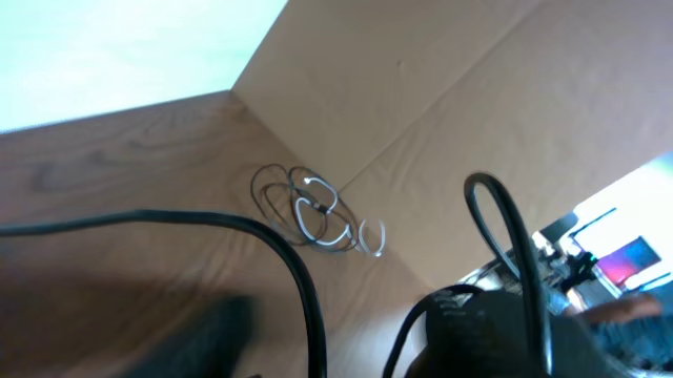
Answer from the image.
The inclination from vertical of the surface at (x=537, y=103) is 2°.
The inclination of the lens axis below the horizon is 27°.
